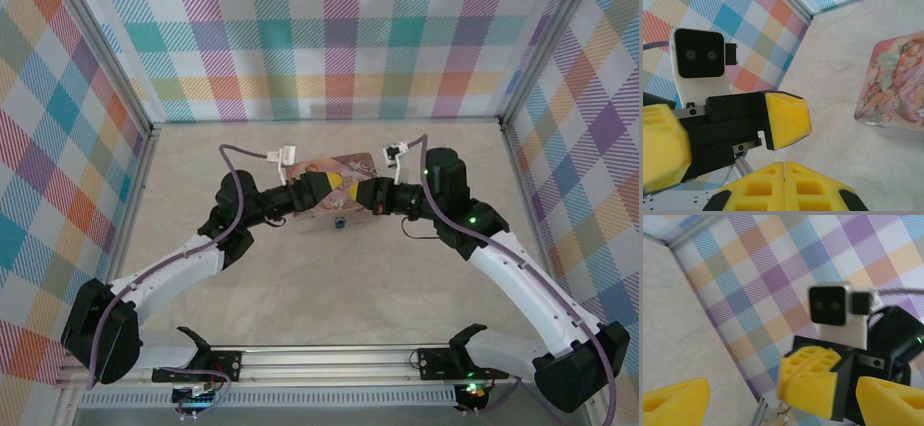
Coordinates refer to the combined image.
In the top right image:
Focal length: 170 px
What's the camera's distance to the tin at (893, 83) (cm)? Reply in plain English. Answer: Relative to the camera, the tin at (893, 83) sits at a depth of 29.8 cm.
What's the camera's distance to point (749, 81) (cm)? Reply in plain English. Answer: Relative to the camera, point (749, 81) sits at a depth of 75.9 cm.
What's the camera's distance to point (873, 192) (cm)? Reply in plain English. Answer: Relative to the camera, point (873, 192) sits at a depth of 33.1 cm.
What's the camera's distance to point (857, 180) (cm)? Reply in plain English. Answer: Relative to the camera, point (857, 180) sits at a depth of 36.3 cm.
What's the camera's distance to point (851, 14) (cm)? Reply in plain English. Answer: Relative to the camera, point (851, 14) sits at a depth of 58.1 cm.
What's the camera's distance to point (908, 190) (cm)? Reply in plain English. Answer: Relative to the camera, point (908, 190) sits at a depth of 29.4 cm.
